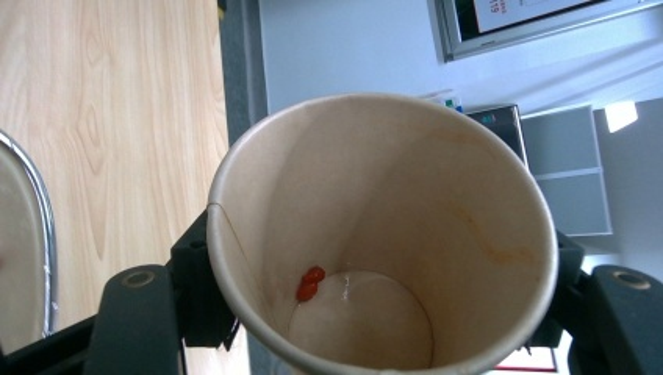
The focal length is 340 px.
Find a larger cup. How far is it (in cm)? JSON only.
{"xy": [369, 188], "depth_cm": 12.4}
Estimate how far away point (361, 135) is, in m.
0.106
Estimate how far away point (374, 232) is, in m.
0.140
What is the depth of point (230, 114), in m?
1.467
